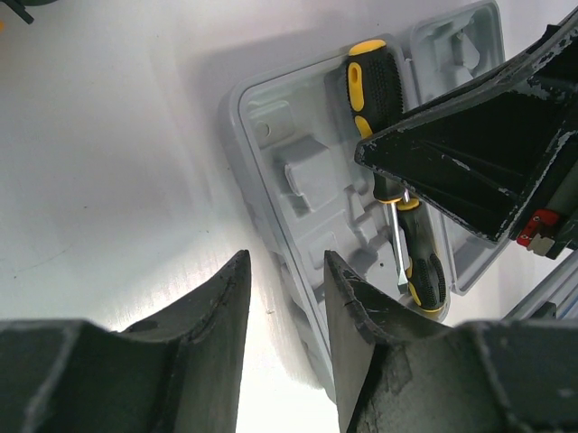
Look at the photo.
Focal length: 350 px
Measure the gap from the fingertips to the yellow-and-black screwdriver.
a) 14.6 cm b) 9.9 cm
b)
